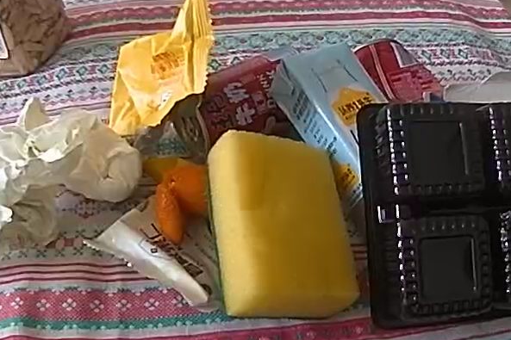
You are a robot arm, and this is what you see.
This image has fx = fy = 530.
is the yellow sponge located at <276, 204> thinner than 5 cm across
Nope
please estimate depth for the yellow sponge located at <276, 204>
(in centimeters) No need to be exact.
About 25 cm
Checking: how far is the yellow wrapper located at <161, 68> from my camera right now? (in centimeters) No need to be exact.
About 30 cm
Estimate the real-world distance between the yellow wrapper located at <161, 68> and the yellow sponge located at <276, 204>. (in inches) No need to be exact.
About 4 in
